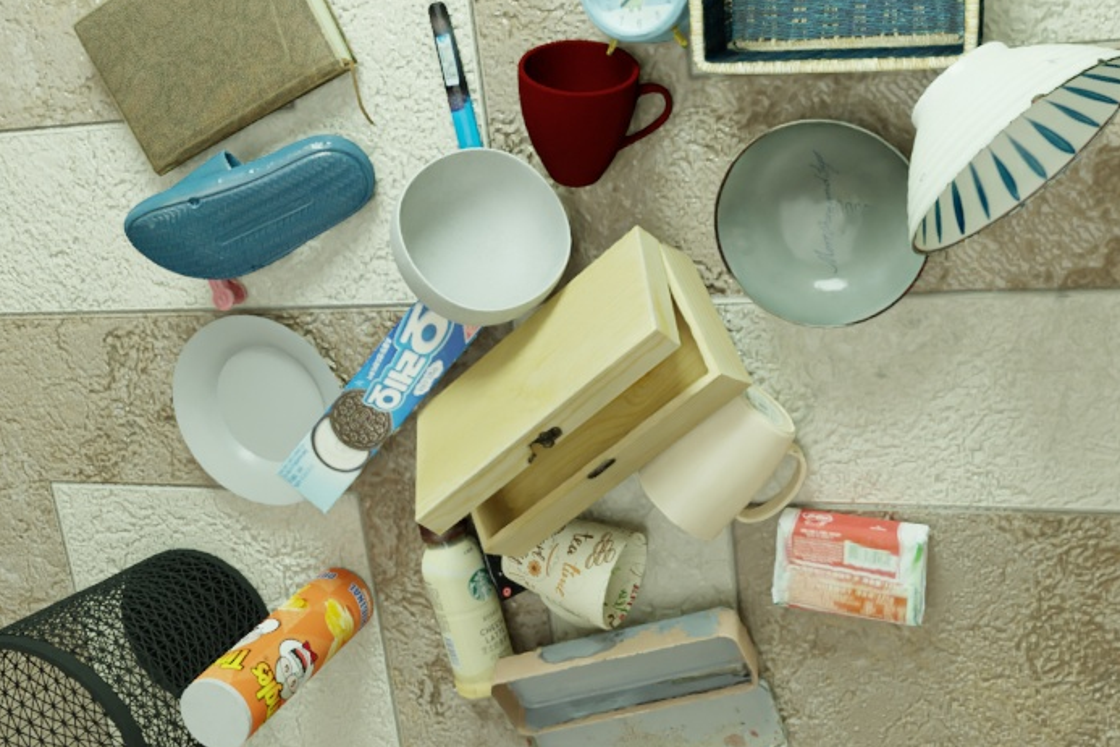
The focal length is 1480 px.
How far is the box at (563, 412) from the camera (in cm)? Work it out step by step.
Edges: (417, 520), (710, 298)
True size ≈ 27.5 cm
Size in the image = √((710 − 417)² + (520 − 298)²) = 368 px
Distance from the camera = focal length × true size ÷ size in the image = 1480 × 27.5 ÷ 368 = 110.6 cm
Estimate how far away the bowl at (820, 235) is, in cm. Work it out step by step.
Edges: (720, 255), (926, 255)
True size ≈ 14.5 cm
Size in the image = 926 − 720 = 206 px
Distance from the camera = focal length × true size ÷ size in the image = 1480 × 14.5 ÷ 206 = 104.2 cm
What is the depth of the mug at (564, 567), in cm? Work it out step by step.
Edges: (499, 568), (645, 568)
True size ≈ 11.9 cm
Size in the image = 645 − 499 = 146 px
Distance from the camera = focal length × true size ÷ size in the image = 1480 × 11.9 ÷ 146 = 120.6 cm
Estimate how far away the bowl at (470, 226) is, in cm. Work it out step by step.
Edges: (391, 236), (571, 236)
True size ≈ 13.6 cm
Size in the image = 571 − 391 = 180 px
Distance from the camera = focal length × true size ÷ size in the image = 1480 × 13.6 ÷ 180 = 111.8 cm
